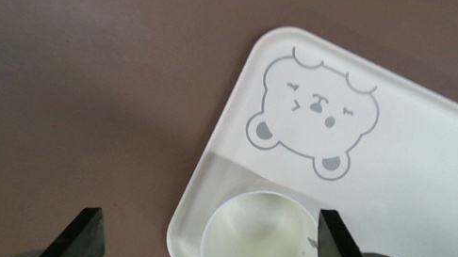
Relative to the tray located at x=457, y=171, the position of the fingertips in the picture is lower.
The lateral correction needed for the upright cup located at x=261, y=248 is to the right.
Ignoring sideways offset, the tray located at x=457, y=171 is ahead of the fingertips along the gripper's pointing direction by 14.3 centimeters.
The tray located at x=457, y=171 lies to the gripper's right.
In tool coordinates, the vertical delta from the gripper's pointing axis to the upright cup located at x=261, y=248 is 8.0 centimeters down.
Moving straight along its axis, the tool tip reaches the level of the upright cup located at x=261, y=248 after 13.2 centimeters.
